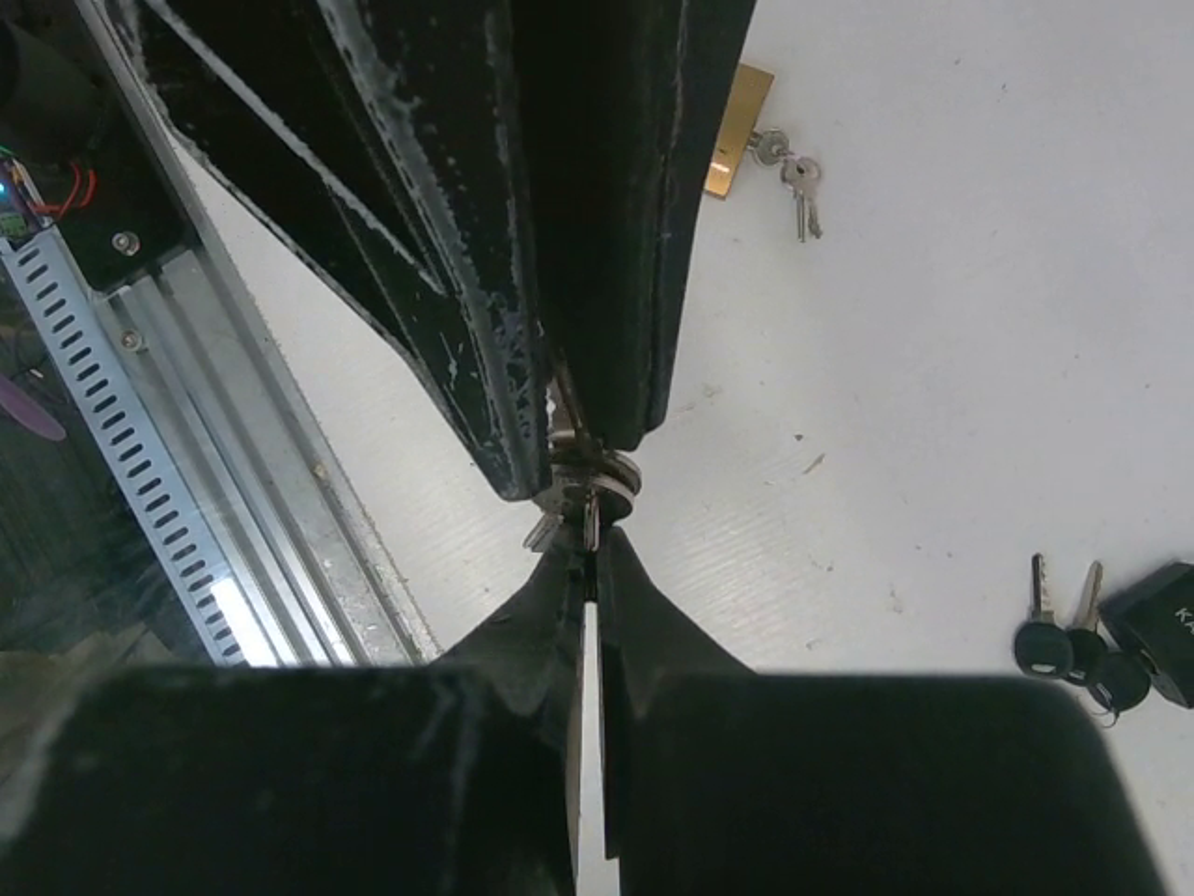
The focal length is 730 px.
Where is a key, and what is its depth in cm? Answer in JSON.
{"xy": [1088, 644], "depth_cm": 36.5}
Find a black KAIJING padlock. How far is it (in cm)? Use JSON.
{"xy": [1146, 616], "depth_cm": 35.6}
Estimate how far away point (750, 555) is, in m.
0.395
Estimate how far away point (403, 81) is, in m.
0.067
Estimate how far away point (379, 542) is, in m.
0.416
